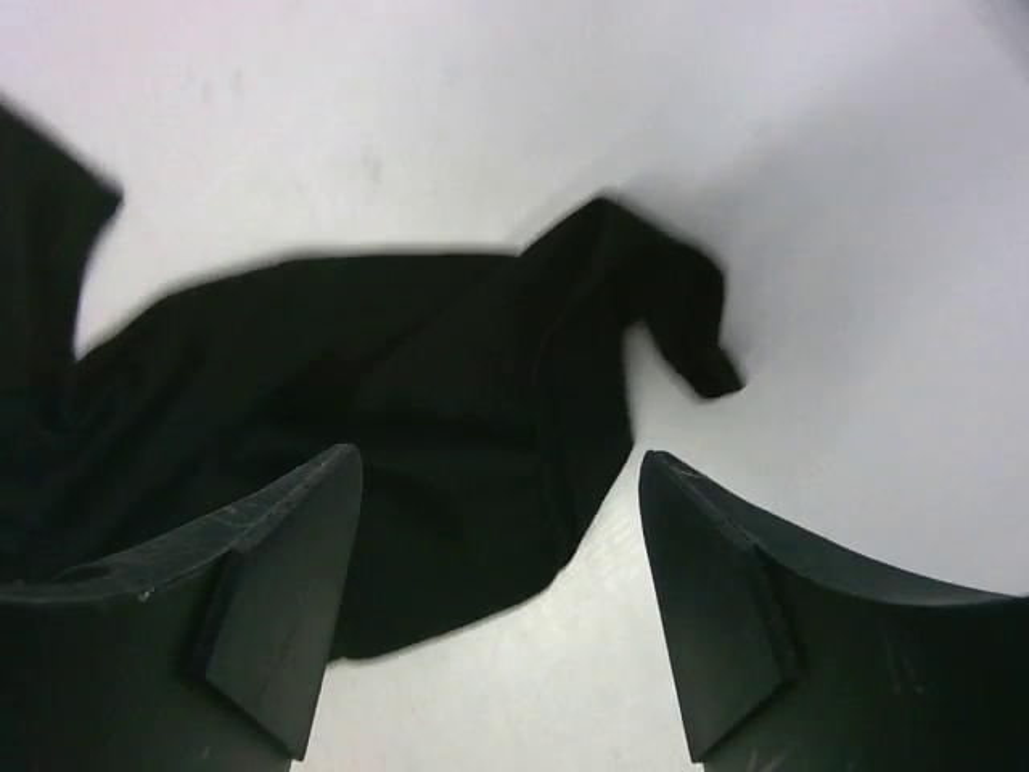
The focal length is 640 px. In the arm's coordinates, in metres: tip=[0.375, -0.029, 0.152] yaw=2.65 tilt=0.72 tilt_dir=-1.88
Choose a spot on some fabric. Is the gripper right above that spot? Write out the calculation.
Fabric: at (470, 373)
Going straight down, the gripper lands at: (555, 372)
Error right in the image ≈ -0.040 m
Error up in the image ≈ -0.001 m
Image right, in the arm's axes = (cos(yaw), sin(yaw)) = (cos(2.65), sin(2.65)) = (-0.882, 0.472)
Image up, in the arm's axes = (-sin(yaw), cos(yaw)) = (-0.472, -0.882)
Move = error right * image right + error up * image up = -0.040 * (-0.882, 0.472) + (-0.001) * (-0.472, -0.882) = (0.036, -0.018) m
Target = tip + move = (0.375, -0.029) + (0.036, -0.018) = (0.411, -0.047) m
Distance to move = sqrt(0.036^2 + (-0.018)^2) = 0.040 m
Lined up (within 0.02 m)? 0.040 >= 0.02, so no
